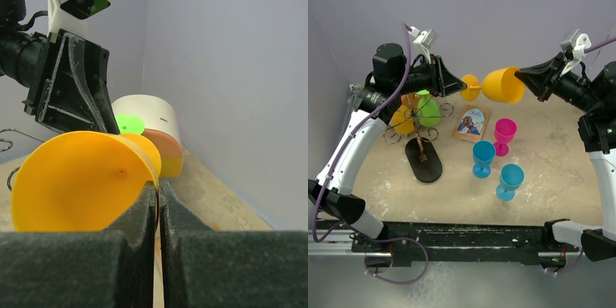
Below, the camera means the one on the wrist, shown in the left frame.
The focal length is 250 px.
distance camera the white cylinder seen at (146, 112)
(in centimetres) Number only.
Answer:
65.7
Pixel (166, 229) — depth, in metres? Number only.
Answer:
0.079
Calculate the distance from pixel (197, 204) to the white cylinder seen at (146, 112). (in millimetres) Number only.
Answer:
320
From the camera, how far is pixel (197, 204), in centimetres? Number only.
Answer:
76.4
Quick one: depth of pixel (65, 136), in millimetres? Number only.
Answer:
142
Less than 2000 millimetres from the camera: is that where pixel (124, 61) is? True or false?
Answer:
true
